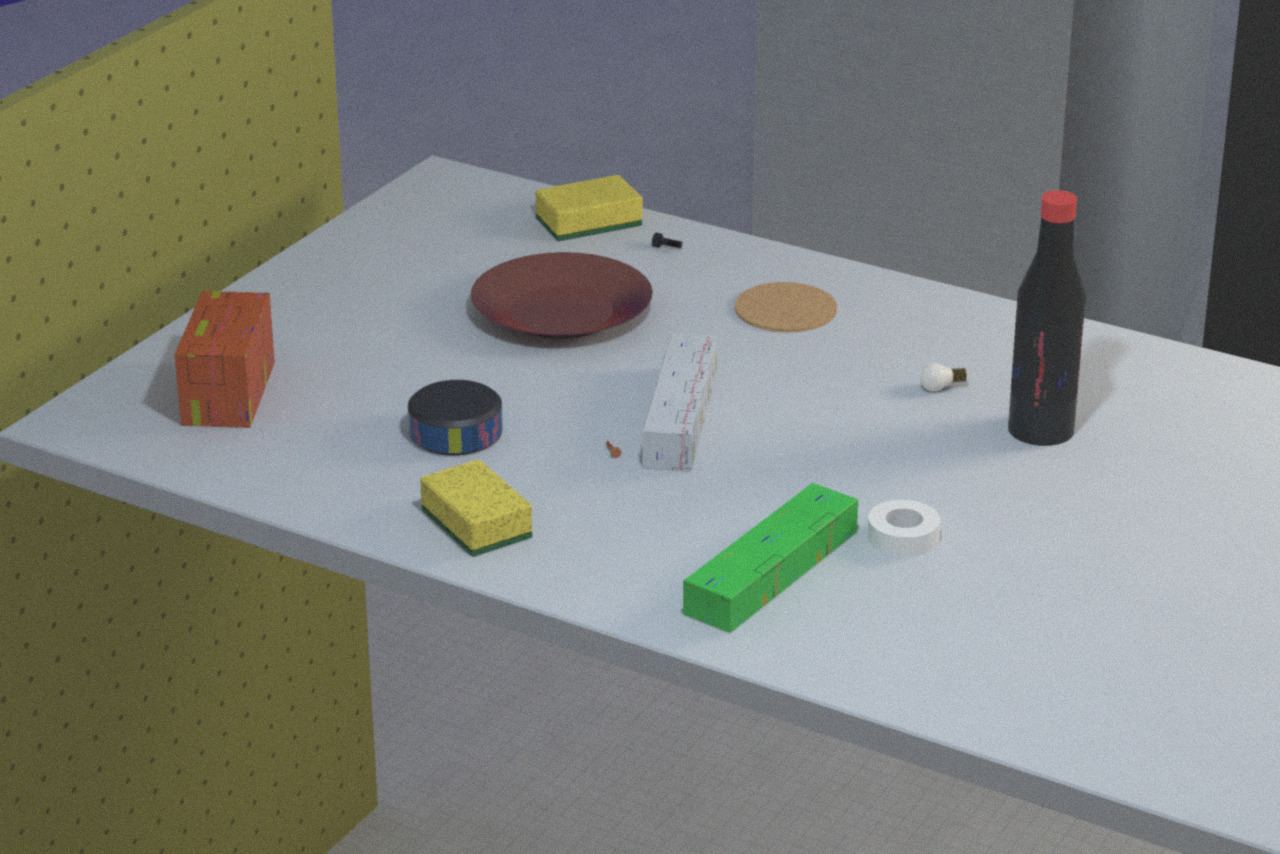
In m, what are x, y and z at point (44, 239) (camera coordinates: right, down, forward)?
(-0.579, -0.182, 2.784)

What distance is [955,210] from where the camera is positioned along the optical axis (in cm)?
412.5

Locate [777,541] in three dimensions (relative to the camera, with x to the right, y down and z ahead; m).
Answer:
(0.113, 0.094, 2.362)

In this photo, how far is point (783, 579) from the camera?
2.352m

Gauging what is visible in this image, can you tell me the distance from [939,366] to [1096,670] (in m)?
0.464

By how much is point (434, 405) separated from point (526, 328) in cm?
21.8

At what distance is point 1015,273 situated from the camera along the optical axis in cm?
412.0

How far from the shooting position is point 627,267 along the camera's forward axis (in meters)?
2.827

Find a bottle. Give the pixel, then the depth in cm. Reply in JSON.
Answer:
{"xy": [1048, 332], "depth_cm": 250.8}

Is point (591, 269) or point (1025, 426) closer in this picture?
point (1025, 426)

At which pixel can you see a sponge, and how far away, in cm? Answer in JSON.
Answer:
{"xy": [476, 507], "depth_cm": 241.0}

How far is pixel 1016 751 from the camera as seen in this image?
85.28 inches

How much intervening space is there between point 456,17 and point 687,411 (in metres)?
3.570

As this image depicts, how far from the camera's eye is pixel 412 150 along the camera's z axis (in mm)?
5400

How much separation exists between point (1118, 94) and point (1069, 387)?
5.546 ft

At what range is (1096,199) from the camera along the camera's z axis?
4.175 meters

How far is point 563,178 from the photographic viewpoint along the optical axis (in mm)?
5291

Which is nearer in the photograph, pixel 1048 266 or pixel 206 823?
pixel 1048 266

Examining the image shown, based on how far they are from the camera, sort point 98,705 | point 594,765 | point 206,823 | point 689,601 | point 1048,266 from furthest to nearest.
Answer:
point 594,765 > point 206,823 > point 98,705 > point 1048,266 > point 689,601
